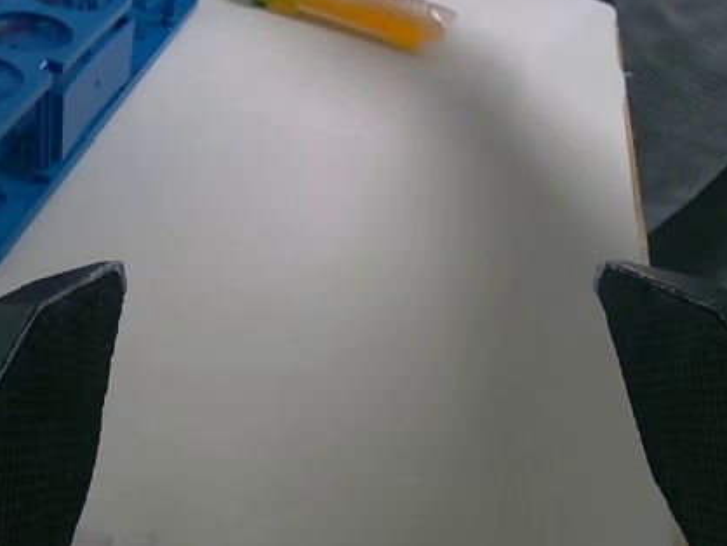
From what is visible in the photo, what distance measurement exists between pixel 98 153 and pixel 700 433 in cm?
22.8

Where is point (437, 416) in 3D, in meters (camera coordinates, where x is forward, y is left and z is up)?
(0.206, -0.021, -0.042)

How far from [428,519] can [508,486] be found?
0.091ft

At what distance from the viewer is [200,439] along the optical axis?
0.175 metres

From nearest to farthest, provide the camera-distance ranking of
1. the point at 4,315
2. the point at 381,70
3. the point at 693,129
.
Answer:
the point at 4,315 < the point at 381,70 < the point at 693,129

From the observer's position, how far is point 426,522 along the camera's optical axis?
17.9 cm

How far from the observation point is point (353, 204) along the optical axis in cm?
27.2

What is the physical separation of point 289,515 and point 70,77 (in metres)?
0.158

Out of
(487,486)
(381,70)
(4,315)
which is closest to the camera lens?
(4,315)

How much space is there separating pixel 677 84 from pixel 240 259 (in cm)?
68.6

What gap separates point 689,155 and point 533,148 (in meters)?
0.530

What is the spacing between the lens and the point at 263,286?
224 mm

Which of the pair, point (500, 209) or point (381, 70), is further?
point (381, 70)

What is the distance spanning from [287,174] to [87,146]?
78 mm

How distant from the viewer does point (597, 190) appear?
0.344 meters

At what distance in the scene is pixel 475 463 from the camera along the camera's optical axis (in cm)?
19.7

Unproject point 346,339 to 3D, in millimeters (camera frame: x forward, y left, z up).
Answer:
(217, 6, -21)

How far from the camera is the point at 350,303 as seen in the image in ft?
0.754

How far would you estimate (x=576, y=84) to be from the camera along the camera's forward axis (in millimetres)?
444

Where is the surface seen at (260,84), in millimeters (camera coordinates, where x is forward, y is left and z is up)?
(325, 50, 92)

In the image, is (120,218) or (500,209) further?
(500,209)

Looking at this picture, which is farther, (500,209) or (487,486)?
(500,209)

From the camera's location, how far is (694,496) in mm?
84
